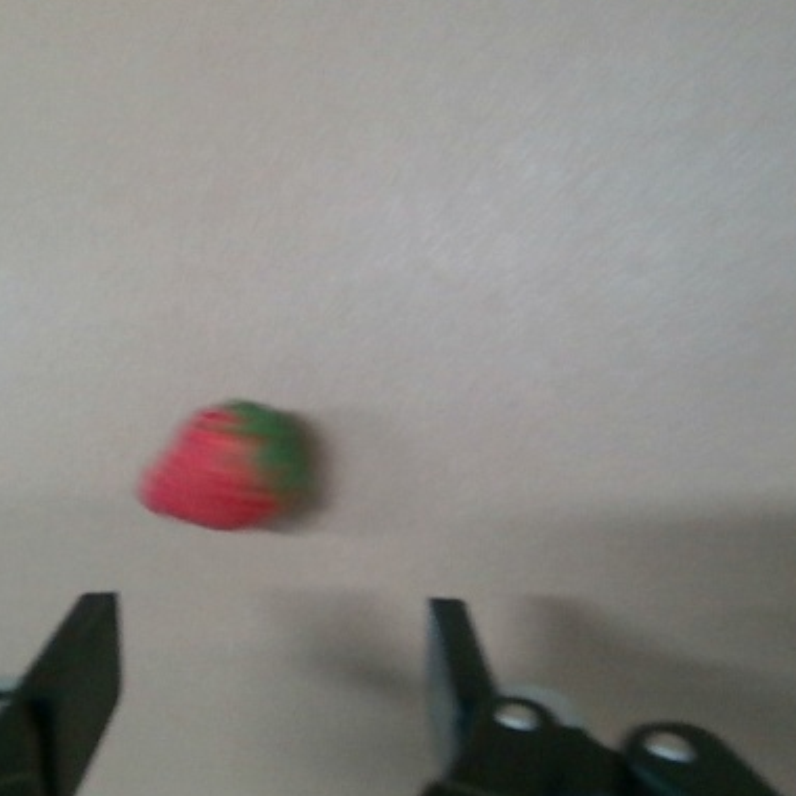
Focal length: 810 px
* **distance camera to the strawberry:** 7.7 in.
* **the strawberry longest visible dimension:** 1.8 in.
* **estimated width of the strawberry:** 1.2 in.
